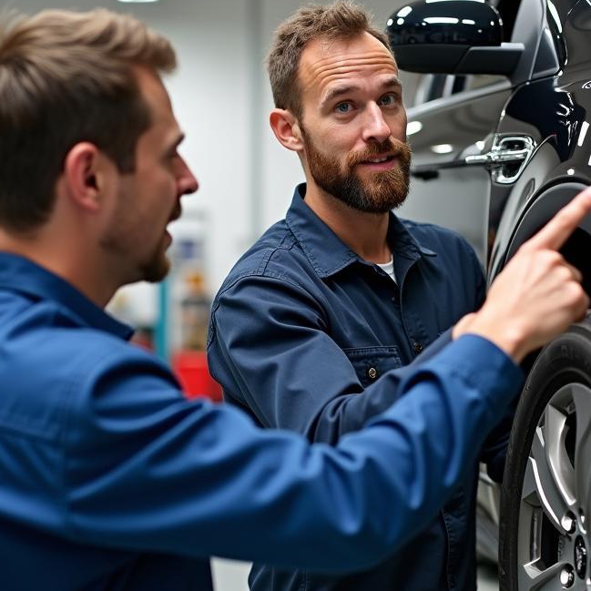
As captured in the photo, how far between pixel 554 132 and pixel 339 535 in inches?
35.0

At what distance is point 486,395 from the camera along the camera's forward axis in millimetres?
1073

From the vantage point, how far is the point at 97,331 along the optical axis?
1084 millimetres

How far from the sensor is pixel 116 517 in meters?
1.01

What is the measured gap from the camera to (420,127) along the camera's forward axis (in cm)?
266

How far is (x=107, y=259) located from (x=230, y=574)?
3.41 meters

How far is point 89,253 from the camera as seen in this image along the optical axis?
3.69 ft

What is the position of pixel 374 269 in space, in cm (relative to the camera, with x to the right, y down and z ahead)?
(12, -4, 172)

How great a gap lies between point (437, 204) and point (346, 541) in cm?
154

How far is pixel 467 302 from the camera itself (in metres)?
1.87

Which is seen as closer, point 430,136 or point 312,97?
point 312,97

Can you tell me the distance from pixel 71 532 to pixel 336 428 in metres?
0.46

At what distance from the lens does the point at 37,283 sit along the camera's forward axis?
1.10 m

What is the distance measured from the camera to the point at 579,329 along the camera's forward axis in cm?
148

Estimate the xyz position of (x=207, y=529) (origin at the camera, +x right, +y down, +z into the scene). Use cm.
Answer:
(-8, 21, 101)

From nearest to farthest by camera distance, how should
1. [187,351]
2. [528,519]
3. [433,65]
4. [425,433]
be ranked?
[425,433], [528,519], [433,65], [187,351]

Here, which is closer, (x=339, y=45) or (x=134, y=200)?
(x=134, y=200)

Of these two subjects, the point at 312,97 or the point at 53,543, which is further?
the point at 312,97

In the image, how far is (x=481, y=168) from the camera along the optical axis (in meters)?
2.11

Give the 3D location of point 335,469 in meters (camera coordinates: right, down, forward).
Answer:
(0.04, 0.16, 1.04)

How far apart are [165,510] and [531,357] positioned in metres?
0.91

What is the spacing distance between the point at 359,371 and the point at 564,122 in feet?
1.56

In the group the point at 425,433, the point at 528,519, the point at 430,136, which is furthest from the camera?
the point at 430,136
